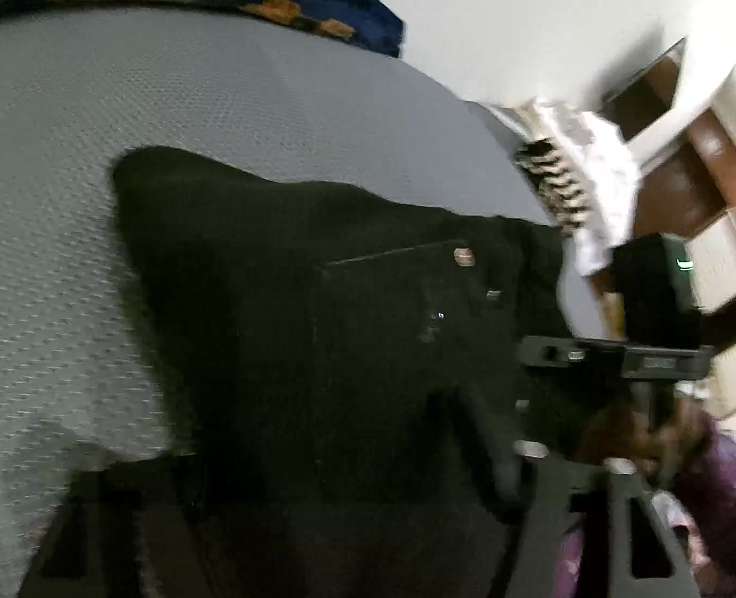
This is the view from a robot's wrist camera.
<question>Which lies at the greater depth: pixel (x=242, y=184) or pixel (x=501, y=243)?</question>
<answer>Between pixel (x=242, y=184) and pixel (x=501, y=243), the more distant from the lens is pixel (x=501, y=243).</answer>
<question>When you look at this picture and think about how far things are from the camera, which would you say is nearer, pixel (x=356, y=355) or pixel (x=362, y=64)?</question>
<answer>Pixel (x=356, y=355) and pixel (x=362, y=64) differ in depth, and the closer of them is pixel (x=356, y=355).</answer>
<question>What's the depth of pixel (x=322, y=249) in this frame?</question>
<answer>From where the picture was taken, pixel (x=322, y=249) is about 14.9 cm away.</answer>
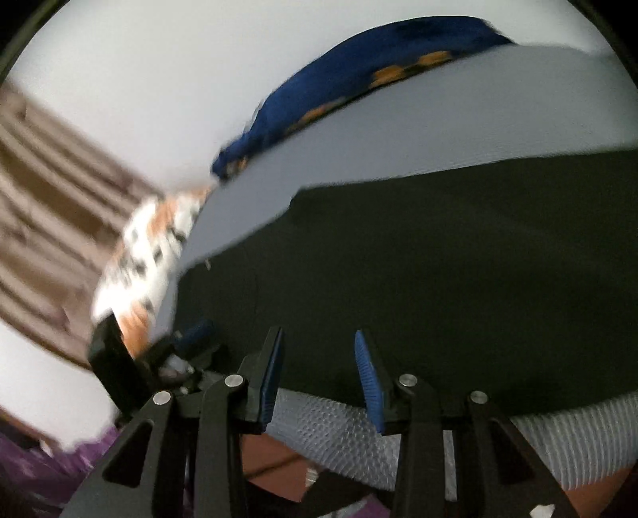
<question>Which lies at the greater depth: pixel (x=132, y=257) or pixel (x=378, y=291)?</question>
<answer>Between pixel (x=132, y=257) and pixel (x=378, y=291), the more distant from the lens is pixel (x=132, y=257).</answer>
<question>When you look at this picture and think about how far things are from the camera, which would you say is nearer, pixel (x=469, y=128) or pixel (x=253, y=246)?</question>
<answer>Pixel (x=469, y=128) and pixel (x=253, y=246) differ in depth, and the closer of them is pixel (x=469, y=128).</answer>
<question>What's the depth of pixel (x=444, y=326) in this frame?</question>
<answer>From where the picture was taken, pixel (x=444, y=326) is about 14.4 cm away.</answer>
